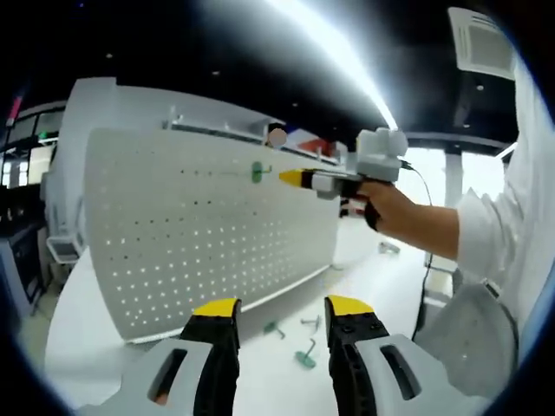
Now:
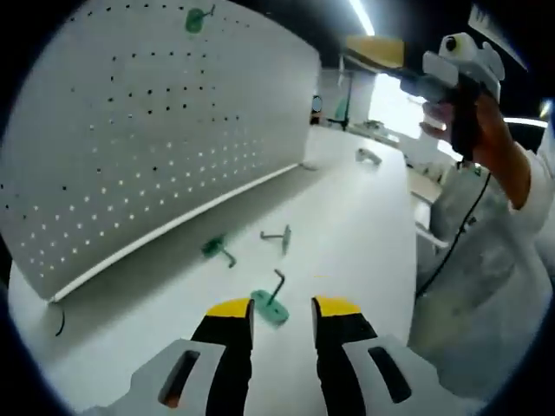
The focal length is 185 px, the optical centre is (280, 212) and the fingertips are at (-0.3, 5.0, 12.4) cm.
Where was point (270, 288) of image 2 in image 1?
[306, 349]
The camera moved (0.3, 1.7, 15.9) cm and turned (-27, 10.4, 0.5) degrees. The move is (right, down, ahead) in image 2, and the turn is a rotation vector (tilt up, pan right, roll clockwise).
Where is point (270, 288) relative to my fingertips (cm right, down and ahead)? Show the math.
Match in image 1: (306, 349)
Lens distortion: too large to triangulate
Depth: about 19.6 cm
Right of the camera: about -1.1 cm
Down from the camera: about 8.6 cm
From the fingertips = (right, down, depth) - fingertips = (-1.1, 8.6, 19.6) - (-0.3, 5.0, 12.4) = (-0.8, 3.6, 7.2) cm
Between the fingers? no
